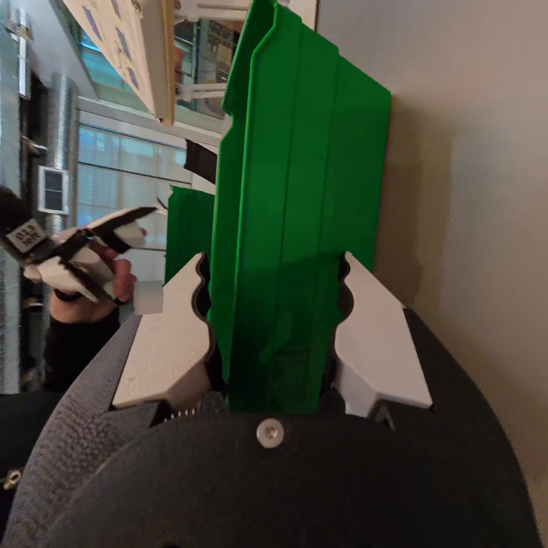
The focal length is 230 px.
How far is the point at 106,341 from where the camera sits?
16.05 inches

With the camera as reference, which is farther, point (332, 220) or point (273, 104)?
point (332, 220)

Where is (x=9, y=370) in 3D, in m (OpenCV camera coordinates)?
(-3.093, 1.123, 2.689)

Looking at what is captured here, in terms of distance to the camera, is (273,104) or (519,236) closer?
(519,236)

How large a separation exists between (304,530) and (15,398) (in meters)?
0.51

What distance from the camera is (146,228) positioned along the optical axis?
4.90 meters

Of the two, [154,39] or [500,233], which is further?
[154,39]

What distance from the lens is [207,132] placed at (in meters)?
4.85

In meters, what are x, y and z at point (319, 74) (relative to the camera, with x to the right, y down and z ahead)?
(0.025, -0.110, 0.127)

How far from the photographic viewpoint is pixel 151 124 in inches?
181.77

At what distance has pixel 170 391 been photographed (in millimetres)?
61

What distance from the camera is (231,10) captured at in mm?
259

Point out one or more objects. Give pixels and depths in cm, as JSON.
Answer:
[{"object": "long bin", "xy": [284, 207], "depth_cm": 12.5}]

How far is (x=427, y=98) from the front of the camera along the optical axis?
13.6 cm

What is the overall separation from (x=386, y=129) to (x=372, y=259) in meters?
0.09

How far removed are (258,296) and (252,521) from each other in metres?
0.09

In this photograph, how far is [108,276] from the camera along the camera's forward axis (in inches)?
13.26

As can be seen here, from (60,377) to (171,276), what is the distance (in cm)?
25.7
